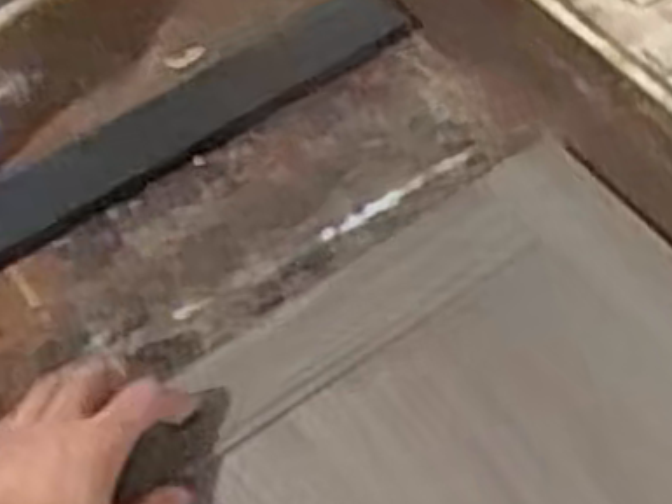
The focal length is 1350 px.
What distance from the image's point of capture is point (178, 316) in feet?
2.577

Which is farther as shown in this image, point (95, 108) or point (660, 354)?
point (95, 108)

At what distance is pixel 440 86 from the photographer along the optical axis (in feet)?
2.854

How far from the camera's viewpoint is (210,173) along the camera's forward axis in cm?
83.4

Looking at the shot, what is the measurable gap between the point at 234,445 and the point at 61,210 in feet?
0.694

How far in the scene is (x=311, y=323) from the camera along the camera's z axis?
0.752 meters

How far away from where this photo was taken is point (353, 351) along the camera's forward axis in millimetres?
739

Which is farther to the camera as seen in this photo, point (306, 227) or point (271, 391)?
point (306, 227)

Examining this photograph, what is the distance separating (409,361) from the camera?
734mm

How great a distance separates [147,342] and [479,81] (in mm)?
280

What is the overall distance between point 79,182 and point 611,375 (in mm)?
346

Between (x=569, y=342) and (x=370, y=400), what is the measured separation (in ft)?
0.367

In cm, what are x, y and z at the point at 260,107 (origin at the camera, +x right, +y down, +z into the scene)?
(-4.8, -9.2, 85.8)

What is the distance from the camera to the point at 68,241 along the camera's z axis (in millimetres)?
819

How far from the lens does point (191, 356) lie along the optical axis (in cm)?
76.5

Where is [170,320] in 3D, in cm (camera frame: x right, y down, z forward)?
(-9.4, 3.8, 78.5)

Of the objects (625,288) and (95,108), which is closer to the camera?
(625,288)

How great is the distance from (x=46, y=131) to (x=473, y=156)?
26.8 centimetres

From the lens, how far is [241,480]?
2.287ft

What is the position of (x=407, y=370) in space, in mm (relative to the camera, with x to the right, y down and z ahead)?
(39, 63, 731)

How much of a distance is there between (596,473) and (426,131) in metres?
0.259
